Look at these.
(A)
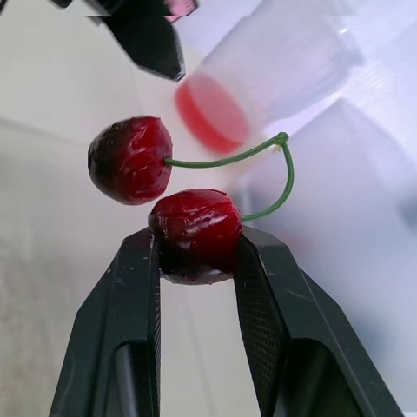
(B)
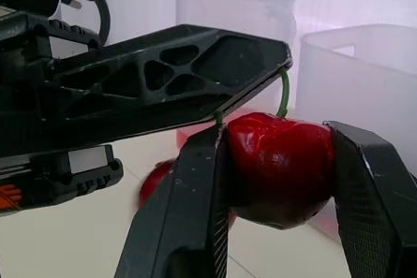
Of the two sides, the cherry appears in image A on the left.
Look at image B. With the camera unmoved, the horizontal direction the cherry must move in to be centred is left.
